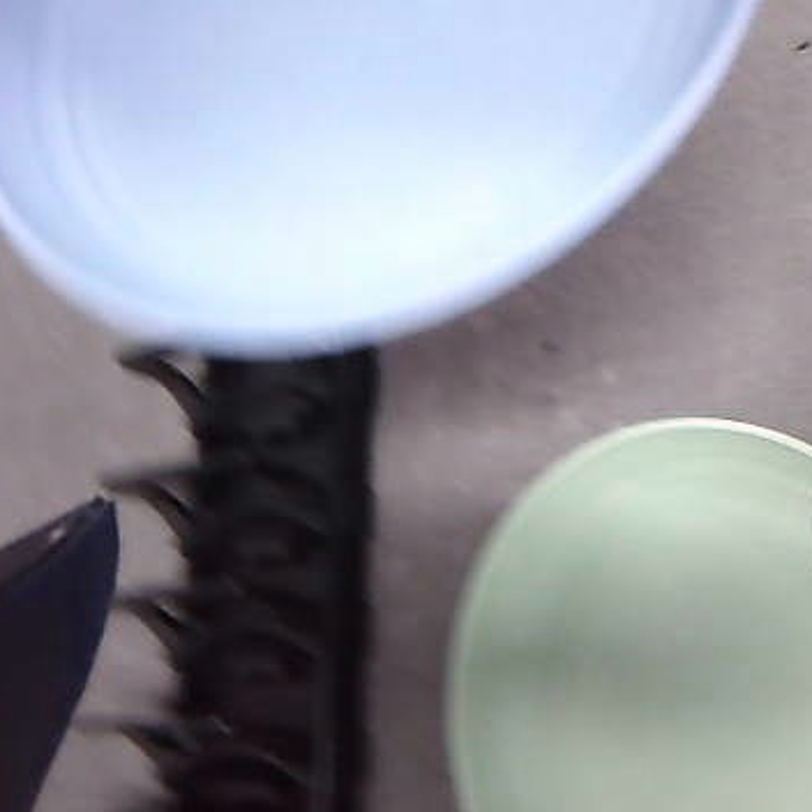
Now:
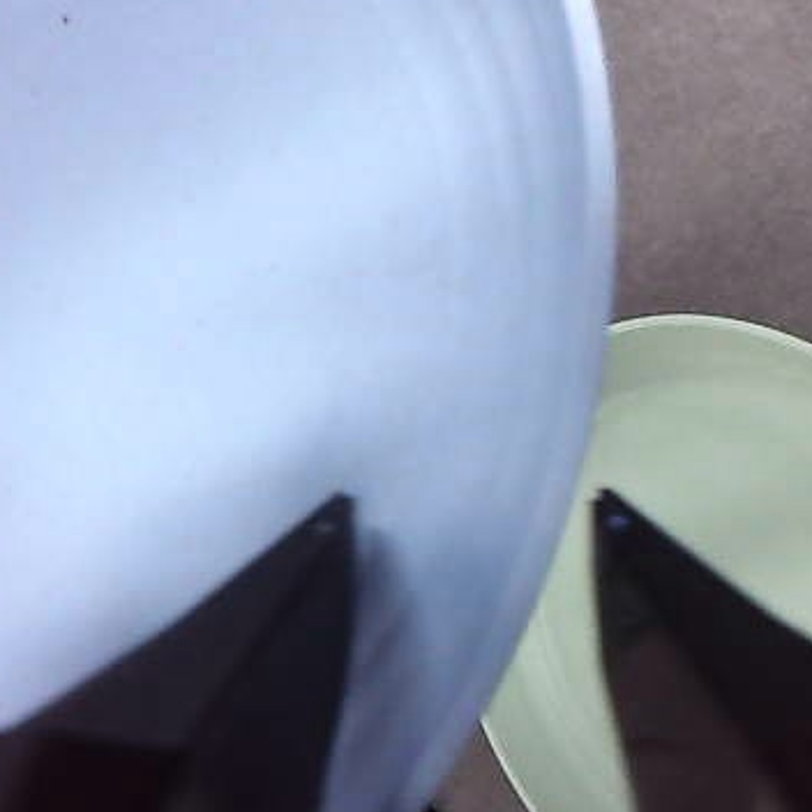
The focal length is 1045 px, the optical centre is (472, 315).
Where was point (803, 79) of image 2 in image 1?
out of view
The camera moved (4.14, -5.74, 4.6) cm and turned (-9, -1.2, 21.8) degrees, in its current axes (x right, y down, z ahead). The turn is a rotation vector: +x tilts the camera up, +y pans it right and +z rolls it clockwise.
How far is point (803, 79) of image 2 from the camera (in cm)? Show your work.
Same point in image 1: out of view, so can't triangulate
Estimated depth ~ 31.3 cm
